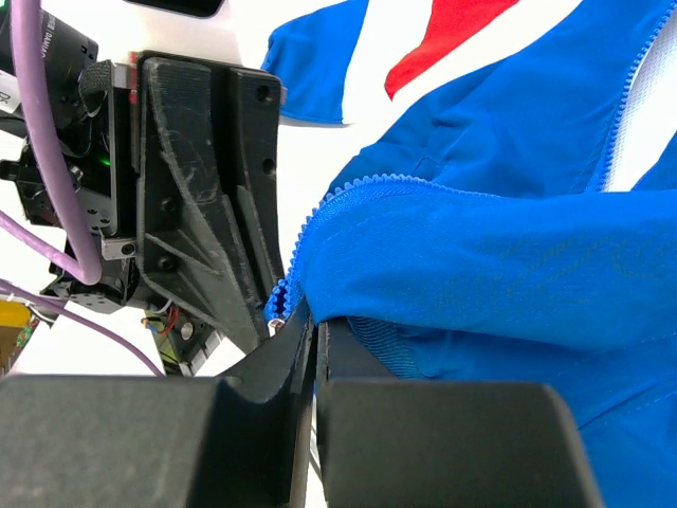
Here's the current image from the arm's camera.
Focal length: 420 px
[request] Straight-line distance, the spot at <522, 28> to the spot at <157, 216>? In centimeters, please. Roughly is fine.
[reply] 29 cm
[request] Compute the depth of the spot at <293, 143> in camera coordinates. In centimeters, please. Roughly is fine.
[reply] 46 cm
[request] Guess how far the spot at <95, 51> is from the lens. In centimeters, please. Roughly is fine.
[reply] 22 cm
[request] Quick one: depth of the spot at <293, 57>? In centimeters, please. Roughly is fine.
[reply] 47 cm
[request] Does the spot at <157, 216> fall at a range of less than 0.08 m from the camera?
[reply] no
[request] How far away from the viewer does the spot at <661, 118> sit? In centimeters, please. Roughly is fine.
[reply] 24 cm
